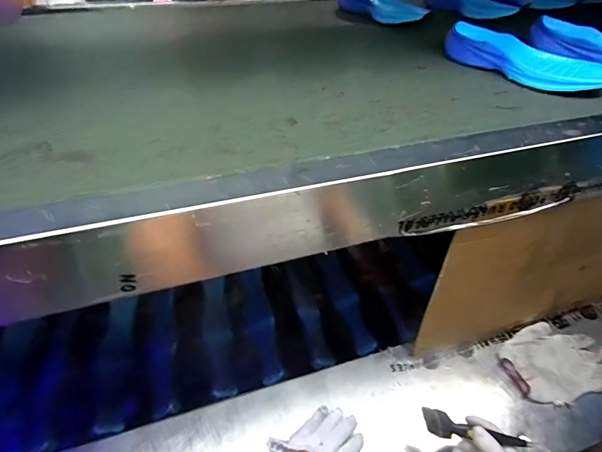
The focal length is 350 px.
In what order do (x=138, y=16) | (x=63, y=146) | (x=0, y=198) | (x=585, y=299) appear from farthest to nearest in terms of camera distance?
(x=138, y=16)
(x=585, y=299)
(x=63, y=146)
(x=0, y=198)

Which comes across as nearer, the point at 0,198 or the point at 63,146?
the point at 0,198

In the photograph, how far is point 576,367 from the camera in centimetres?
54.7

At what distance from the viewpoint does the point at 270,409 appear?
0.554 meters

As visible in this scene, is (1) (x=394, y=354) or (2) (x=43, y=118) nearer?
(2) (x=43, y=118)

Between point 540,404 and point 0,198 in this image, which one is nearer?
point 0,198

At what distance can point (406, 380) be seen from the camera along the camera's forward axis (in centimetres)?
57.7

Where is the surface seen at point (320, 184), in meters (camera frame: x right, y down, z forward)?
(0.019, -0.039, 0.322)

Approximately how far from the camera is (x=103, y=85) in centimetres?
52.9

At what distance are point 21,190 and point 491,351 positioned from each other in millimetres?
684

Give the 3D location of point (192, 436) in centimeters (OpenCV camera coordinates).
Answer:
(-16.1, 31.5, 53.5)

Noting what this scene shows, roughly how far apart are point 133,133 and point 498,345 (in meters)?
0.646

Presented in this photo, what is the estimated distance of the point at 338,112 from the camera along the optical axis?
0.442 metres

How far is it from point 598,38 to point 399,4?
0.368 m

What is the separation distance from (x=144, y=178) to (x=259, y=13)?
63.7cm

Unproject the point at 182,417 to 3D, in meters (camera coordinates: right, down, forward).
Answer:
(-0.183, 0.298, 0.557)

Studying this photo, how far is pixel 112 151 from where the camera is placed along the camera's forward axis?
0.374 metres

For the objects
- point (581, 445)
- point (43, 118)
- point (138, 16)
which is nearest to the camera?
point (43, 118)

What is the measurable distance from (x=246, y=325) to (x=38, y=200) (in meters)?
0.482

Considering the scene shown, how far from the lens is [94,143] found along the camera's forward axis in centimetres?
38.6

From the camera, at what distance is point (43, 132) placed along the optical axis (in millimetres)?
403

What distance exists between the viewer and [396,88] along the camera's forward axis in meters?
0.482

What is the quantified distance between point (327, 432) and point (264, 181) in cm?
38.8
